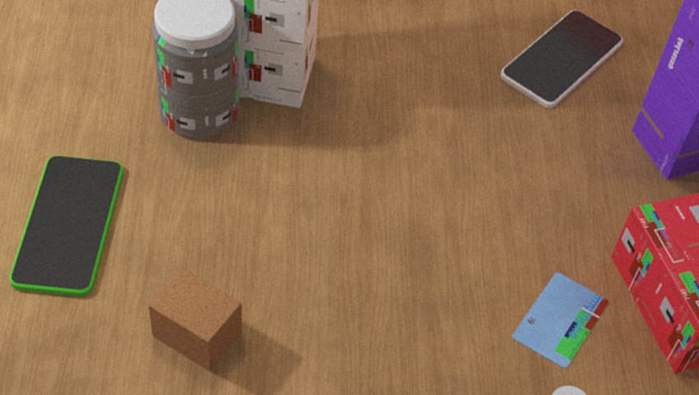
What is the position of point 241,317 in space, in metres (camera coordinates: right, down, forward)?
(-0.091, 0.100, 0.955)

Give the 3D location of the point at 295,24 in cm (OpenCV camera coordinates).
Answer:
(-5.0, -16.1, 105.6)

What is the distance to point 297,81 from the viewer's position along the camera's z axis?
1.11 metres

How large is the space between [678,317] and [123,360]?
1.528 ft

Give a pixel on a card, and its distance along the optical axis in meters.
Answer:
(560, 319), 1.008 meters

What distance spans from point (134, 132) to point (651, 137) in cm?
50.6

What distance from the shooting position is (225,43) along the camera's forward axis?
3.370 feet

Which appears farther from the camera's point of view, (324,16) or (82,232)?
(324,16)

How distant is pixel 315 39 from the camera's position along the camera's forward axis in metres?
1.16

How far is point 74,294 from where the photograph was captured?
985 mm

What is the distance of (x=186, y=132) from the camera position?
3.601 ft

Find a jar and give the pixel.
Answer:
[196, 65]

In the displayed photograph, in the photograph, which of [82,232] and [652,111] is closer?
[82,232]

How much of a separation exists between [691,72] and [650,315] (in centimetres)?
22.4

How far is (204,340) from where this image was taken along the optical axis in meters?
0.92

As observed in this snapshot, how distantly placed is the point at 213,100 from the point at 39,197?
0.600ft

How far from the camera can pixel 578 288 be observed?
1.03m

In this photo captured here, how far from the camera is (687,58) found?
103.4cm

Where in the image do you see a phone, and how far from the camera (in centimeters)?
[68,226], 102.4 centimeters
